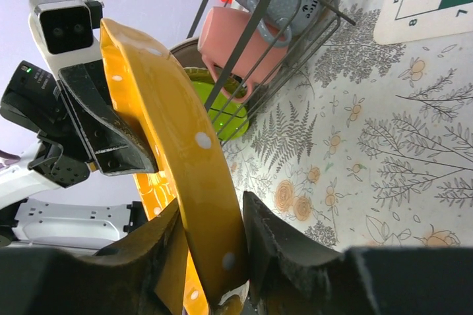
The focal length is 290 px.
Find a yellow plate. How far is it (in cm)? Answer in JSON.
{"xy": [155, 99], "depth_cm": 10.7}
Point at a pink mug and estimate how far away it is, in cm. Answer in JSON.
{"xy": [227, 20], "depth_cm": 34.5}
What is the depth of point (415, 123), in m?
0.214
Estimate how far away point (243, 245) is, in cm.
11.1
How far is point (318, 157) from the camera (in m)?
0.309
